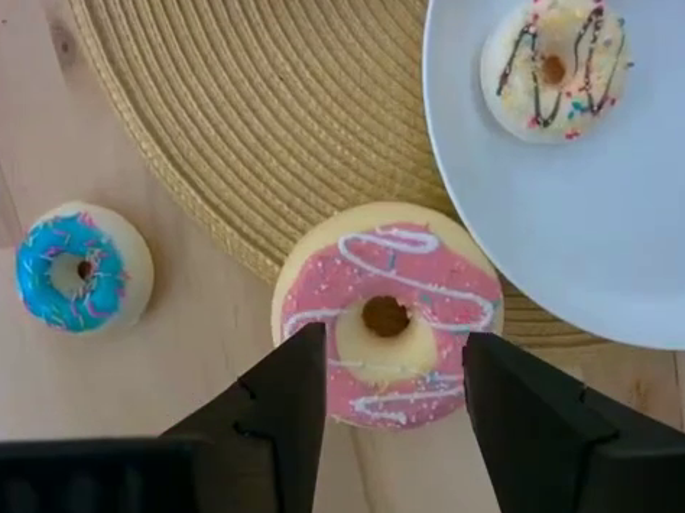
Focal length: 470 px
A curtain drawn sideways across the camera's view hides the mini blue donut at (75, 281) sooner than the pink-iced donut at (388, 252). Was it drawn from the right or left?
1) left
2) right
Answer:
1
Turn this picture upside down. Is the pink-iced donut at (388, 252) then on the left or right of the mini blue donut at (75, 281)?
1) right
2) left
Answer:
2
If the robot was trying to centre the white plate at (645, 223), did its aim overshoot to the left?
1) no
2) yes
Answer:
2
